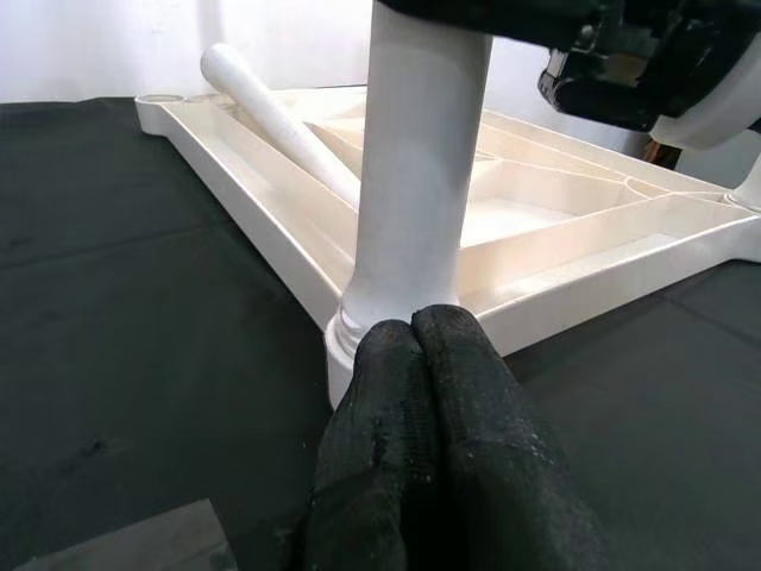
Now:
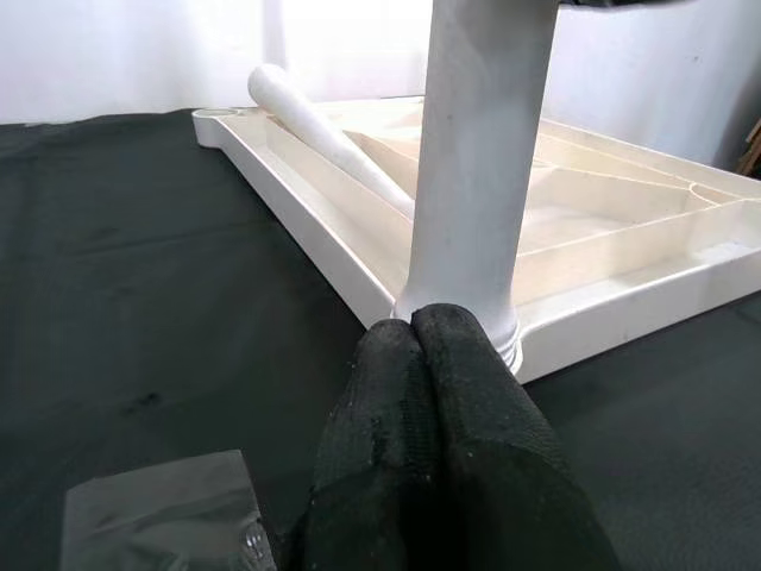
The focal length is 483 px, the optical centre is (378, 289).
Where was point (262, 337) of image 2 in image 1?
[222, 357]
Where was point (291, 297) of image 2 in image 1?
[248, 308]
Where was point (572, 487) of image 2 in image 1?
on the gripper
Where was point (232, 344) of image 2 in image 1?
[189, 368]
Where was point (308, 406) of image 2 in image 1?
[289, 433]
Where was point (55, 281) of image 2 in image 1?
out of view
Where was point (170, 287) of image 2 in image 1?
[102, 304]
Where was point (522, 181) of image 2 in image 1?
moved
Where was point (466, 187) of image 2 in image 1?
moved
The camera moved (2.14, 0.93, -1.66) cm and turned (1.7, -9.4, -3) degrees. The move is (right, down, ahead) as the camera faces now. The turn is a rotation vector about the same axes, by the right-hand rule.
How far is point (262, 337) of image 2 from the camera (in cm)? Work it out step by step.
Same point in image 1: (222, 357)
Lens distortion: small
Corrected for the turn = (222, 357) rotated by (-1.7, 9.4, 3) degrees = (302, 363)
Shift in x = 302 - 262 = 40 px
Pixels from centre = 302 - 378 = -76 px
Depth = (focal length * move right - pixels from centre * move ahead) / shift = (483 * 2.14 - (-76) * (-1.66)) / 40 = (1033.62 - 126.16) / 40 = 907.46 / 40 = 22.7 cm
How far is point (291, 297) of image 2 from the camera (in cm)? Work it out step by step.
Same point in image 1: (248, 308)
Lens distortion: small
Corrected for the turn = (248, 308) rotated by (-1.7, 9.4, 3) degrees = (329, 317)
Shift in x = 329 - 291 = 38 px
Pixels from centre = 329 - 378 = -49 px
Depth = (focal length * move right - pixels from centre * move ahead) / shift = (483 * 2.14 - (-49) * (-1.66)) / 38 = (1033.62 - 81.34) / 38 = 952.28 / 38 = 25.1 cm
